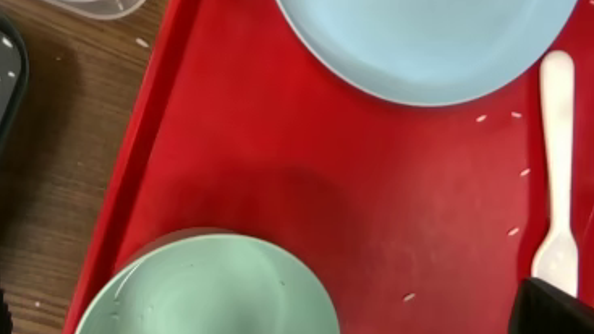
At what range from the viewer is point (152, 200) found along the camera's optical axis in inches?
10.09

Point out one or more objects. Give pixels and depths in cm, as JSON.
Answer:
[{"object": "pale green bowl", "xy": [203, 329], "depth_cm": 27.8}]

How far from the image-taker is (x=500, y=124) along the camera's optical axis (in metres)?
0.31

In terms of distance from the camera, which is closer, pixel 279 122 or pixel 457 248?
pixel 279 122

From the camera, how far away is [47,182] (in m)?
0.24

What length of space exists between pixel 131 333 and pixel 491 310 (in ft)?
0.69

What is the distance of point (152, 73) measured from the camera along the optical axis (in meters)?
0.23

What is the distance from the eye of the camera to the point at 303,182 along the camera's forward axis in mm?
279

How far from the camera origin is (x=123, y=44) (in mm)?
239

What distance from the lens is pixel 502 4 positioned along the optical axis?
289mm

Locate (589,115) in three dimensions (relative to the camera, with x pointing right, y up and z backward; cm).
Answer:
(17.7, 3.1, -32.8)

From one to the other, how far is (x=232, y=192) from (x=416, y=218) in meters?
0.11

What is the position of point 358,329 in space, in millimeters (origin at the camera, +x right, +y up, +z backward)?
(34, -91, -308)

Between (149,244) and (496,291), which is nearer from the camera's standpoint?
(149,244)

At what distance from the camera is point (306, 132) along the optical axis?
0.27 meters

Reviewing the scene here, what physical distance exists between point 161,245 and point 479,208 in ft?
0.61

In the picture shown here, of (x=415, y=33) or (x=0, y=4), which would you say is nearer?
(x=0, y=4)

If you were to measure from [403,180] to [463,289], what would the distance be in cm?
8.0
